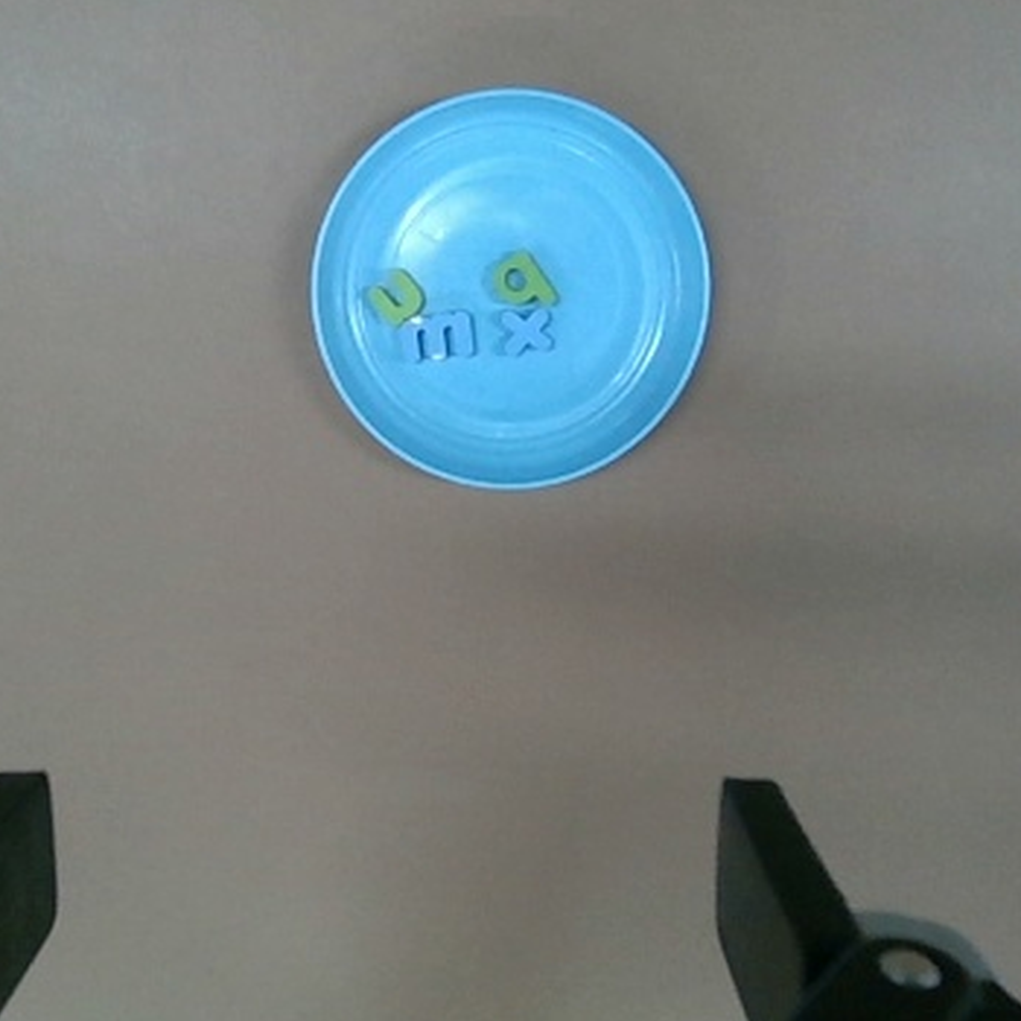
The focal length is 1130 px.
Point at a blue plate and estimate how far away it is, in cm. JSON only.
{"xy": [506, 170], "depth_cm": 57.5}
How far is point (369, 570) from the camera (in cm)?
61.5
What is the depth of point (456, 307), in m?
0.586
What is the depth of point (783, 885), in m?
0.122
